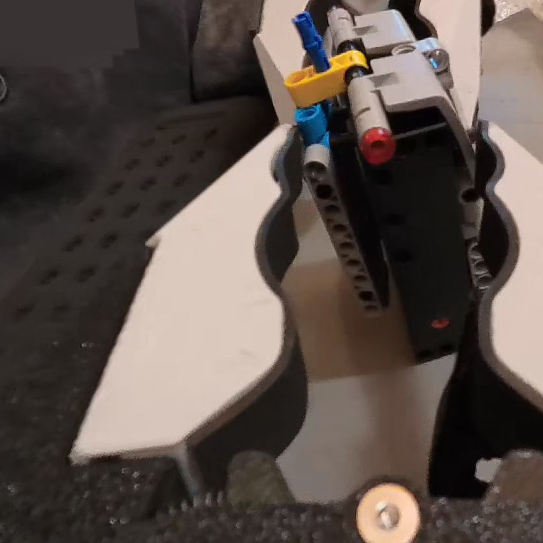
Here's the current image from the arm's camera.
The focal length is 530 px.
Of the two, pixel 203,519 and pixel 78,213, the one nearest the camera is pixel 203,519.
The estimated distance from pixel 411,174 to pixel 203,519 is 9.8 cm.
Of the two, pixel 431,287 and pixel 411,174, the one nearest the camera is pixel 411,174.
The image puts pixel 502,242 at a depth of 9.3 cm.
